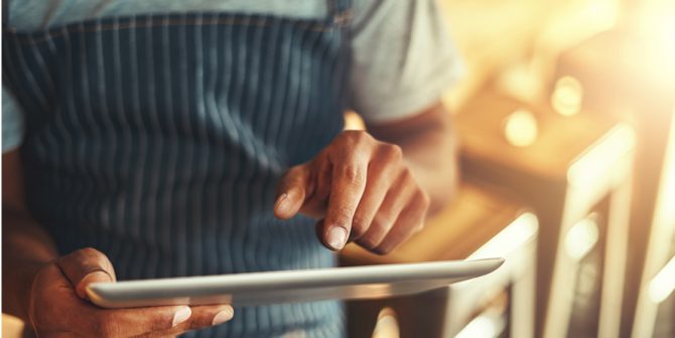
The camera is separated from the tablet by 0.678 m.
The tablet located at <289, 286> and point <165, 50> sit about 0.230 m from each other.
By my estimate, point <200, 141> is 0.855 m from the camera.
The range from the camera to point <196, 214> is 0.874 m.
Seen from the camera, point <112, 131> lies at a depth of 0.841 m.
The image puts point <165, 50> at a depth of 0.828 m.
